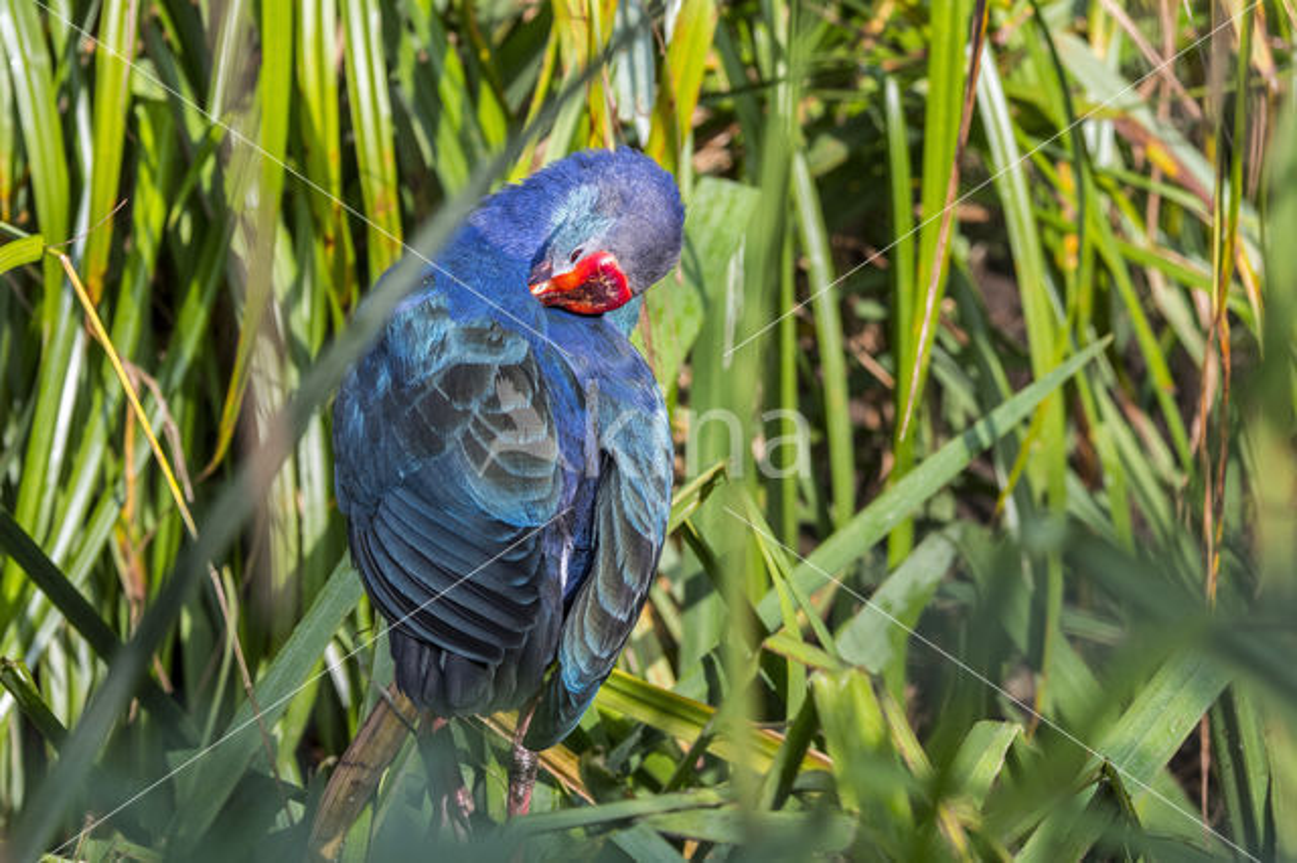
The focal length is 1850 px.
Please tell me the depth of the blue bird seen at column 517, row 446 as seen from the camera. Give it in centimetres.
Maybe 83.5 cm.
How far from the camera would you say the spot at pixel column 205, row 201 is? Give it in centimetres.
Its depth is about 110.5 cm.
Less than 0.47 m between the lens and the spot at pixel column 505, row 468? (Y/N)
N
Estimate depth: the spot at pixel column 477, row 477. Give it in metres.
Around 0.832 m.
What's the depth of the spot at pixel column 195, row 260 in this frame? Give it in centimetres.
111.9 cm.
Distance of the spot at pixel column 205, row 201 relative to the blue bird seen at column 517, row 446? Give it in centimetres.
Straight line: 36.9 cm.
